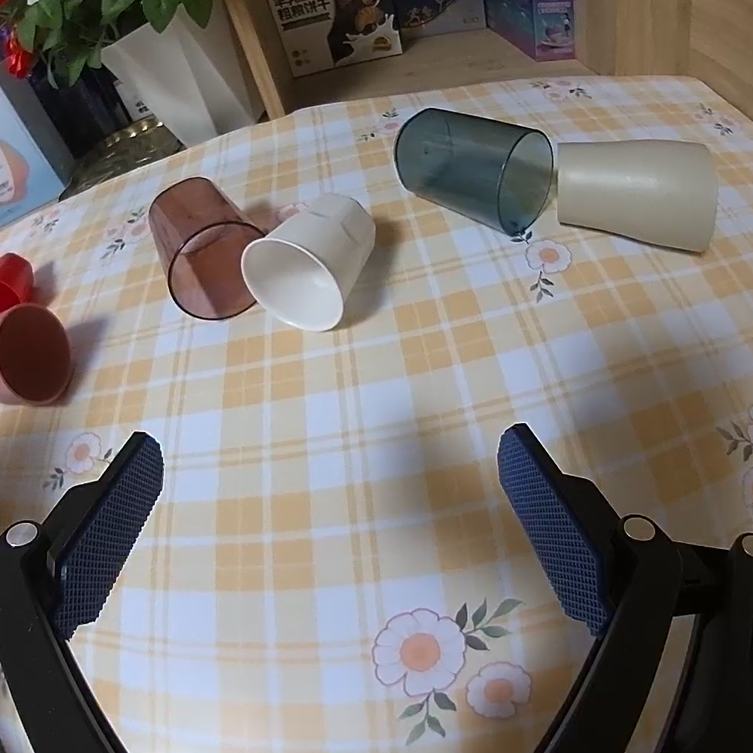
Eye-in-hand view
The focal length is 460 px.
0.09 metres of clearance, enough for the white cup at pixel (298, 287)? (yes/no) yes
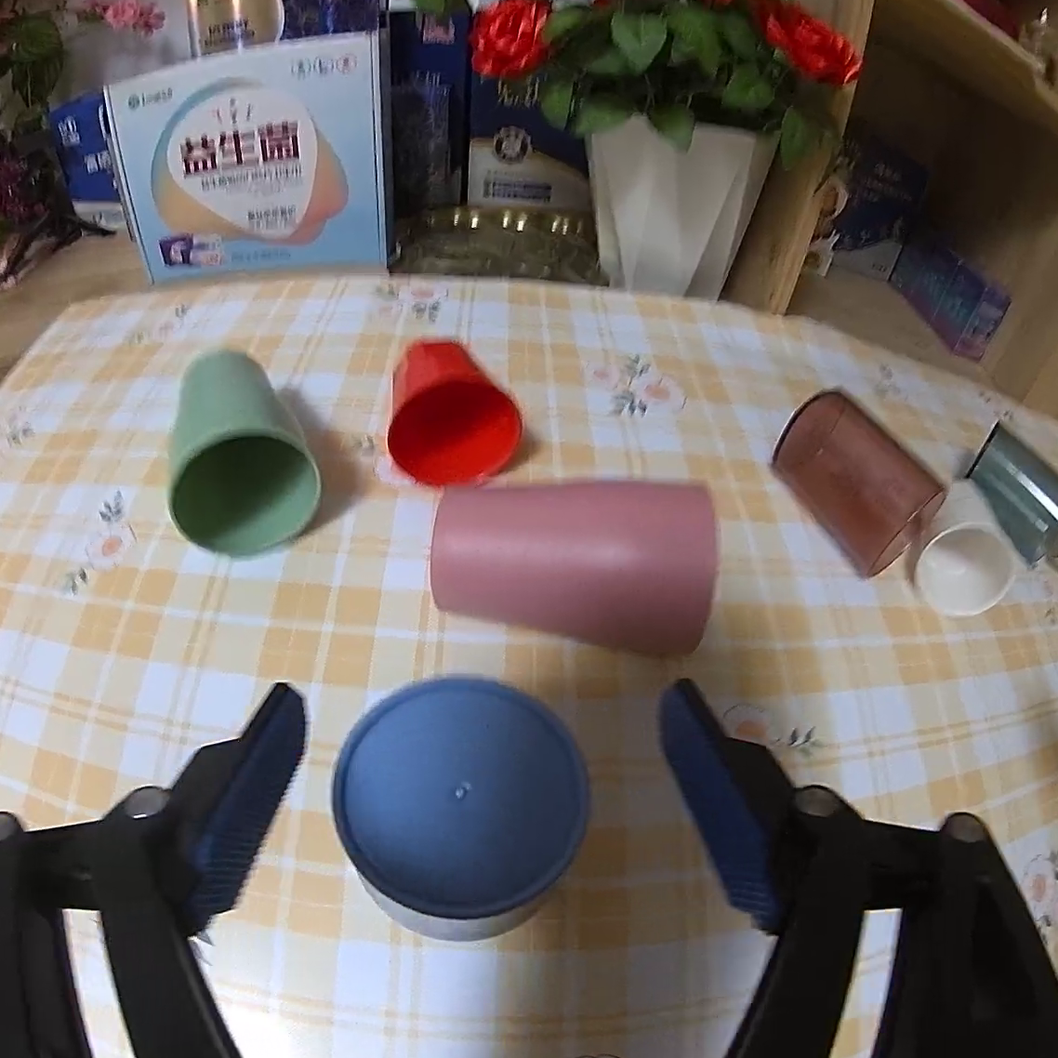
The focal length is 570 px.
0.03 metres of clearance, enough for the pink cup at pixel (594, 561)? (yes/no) no
